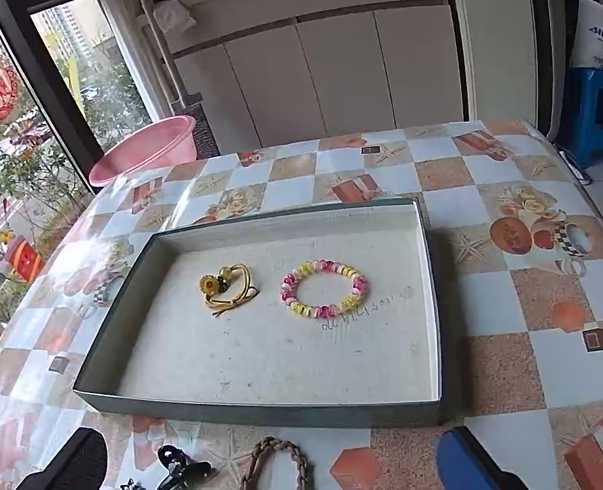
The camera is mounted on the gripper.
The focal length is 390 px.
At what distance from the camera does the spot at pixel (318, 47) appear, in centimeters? Roughly 137.6 centimeters from the viewpoint.
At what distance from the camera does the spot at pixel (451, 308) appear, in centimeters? Roughly 29.9 centimeters from the viewpoint.
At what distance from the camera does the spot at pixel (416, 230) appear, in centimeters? Roughly 36.9 centimeters from the viewpoint.
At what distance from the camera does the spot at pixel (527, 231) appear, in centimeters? Roughly 34.0 centimeters from the viewpoint.
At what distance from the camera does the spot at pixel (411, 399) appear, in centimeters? Roughly 24.5 centimeters from the viewpoint.
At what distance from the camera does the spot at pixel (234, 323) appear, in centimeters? Roughly 33.6 centimeters from the viewpoint.
